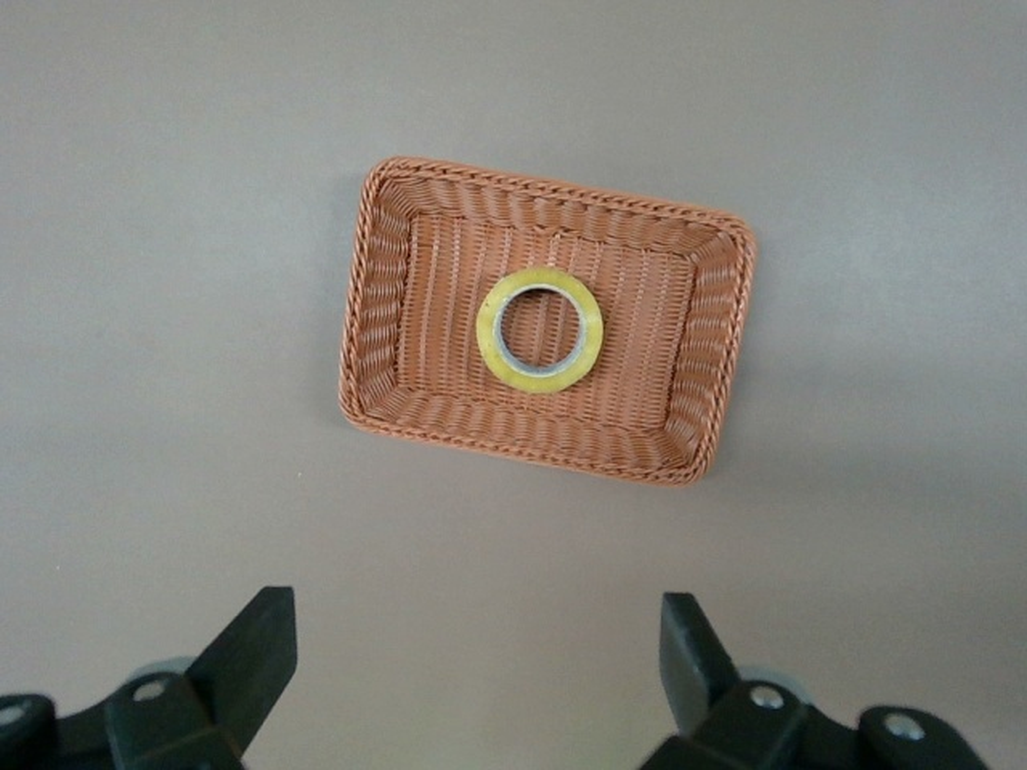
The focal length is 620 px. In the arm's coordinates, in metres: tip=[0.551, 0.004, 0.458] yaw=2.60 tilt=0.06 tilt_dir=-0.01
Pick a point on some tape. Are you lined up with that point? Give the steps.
Tape: pixel (530, 377)
Where the gripper would land: (531, 401)
Offset right in the picture ≈ 0.001 m
Offset up in the picture ≈ 0.027 m
Picture right, in the arm's axes = (cos(yaw), sin(yaw)) = (cos(2.60), sin(2.60)) = (-0.857, 0.516)
Picture up, in the arm's axes = (-sin(yaw), cos(yaw)) = (-0.516, -0.857)
Move = offset right * picture right + offset up * picture up = 0.001 * (-0.857, 0.516) + 0.027 * (-0.516, -0.857) = (-0.015, -0.023) m
New position = tip + move = (0.551, 0.004) + (-0.015, -0.023) = (0.536, -0.019) m
Distance to move = sqrt((-0.015)^2 + (-0.023)^2) = 0.027 m
Lined up (within 0.02 m)? 0.027 >= 0.02, so no
